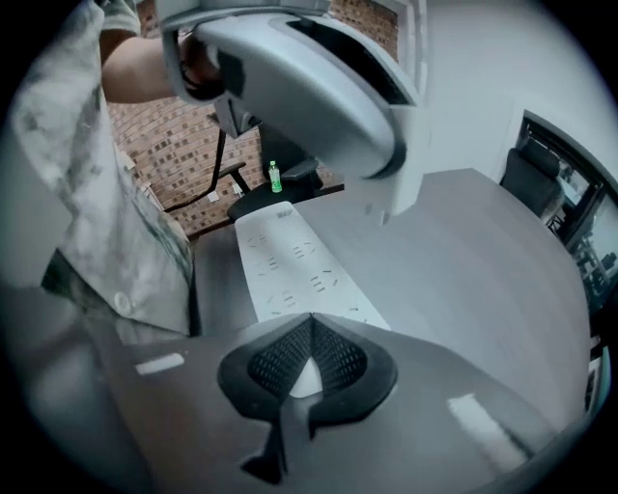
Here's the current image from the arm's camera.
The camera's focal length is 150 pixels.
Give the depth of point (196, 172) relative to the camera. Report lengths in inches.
35.9
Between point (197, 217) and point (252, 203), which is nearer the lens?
point (252, 203)
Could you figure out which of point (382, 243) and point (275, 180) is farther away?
point (275, 180)
